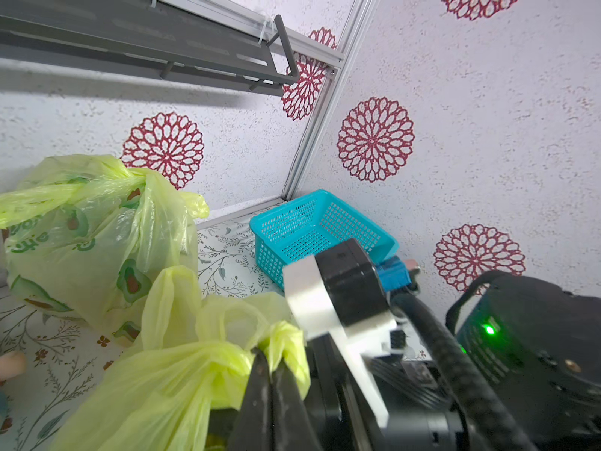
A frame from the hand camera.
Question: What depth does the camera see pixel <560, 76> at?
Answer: 495 millimetres.

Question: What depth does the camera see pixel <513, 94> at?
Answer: 533 millimetres.

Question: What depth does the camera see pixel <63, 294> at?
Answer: 227 millimetres.

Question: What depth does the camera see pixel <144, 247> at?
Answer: 240 millimetres.

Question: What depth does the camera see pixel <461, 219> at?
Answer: 646 millimetres.

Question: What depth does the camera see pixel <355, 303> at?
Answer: 121 millimetres.

